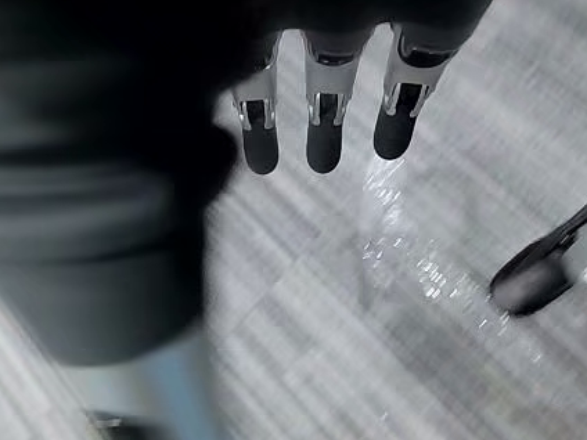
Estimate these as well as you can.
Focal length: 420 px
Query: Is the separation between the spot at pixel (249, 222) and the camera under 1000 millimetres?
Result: yes
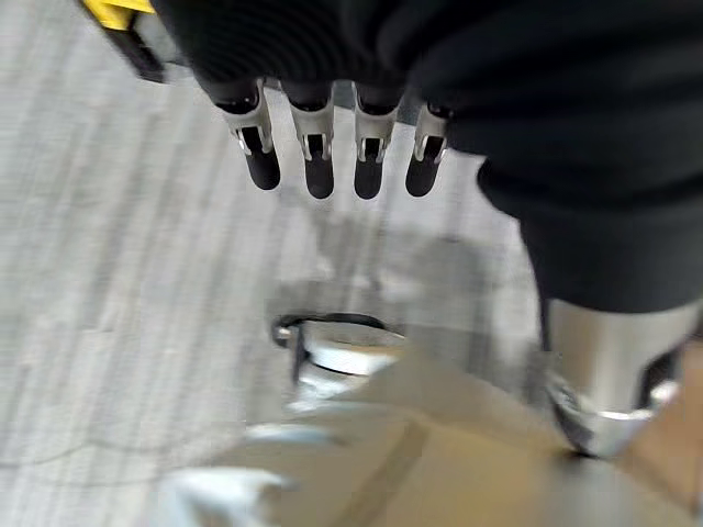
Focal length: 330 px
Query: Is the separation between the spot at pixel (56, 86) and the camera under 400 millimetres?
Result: no
